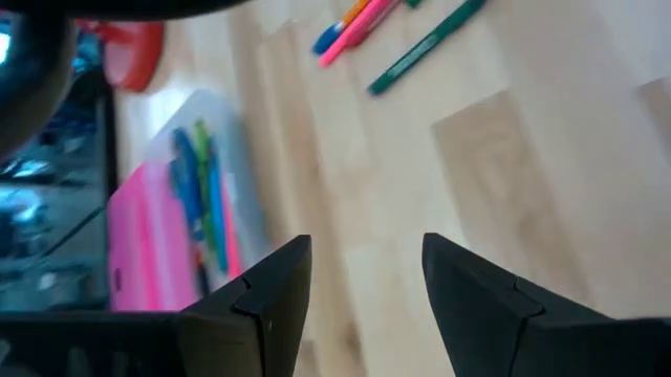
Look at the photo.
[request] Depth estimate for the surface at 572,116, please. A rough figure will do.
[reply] ~16 cm
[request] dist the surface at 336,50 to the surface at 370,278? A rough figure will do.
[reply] ~16 cm
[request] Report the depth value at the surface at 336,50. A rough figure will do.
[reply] ~25 cm
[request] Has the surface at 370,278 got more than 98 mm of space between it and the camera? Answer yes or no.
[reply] Yes
